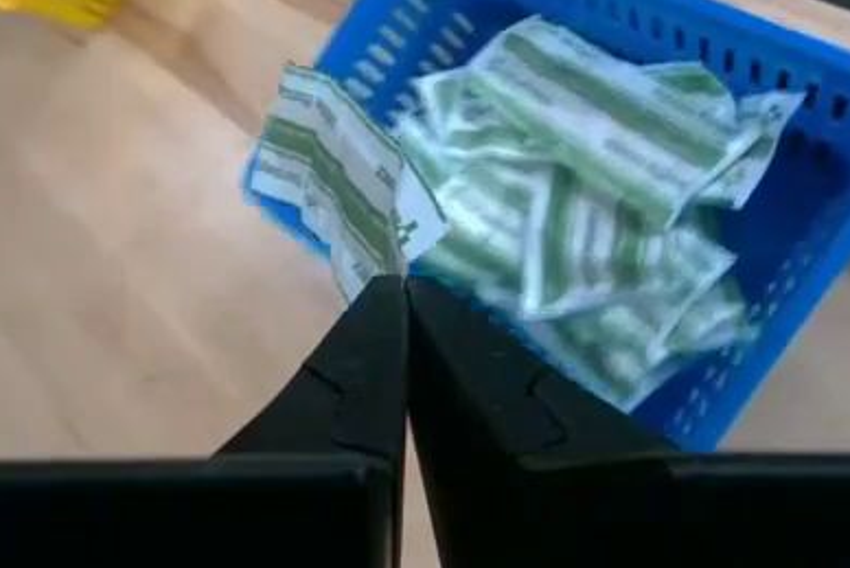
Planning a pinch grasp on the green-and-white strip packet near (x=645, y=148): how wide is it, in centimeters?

3.6 cm

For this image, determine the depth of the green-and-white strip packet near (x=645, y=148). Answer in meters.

0.194 m

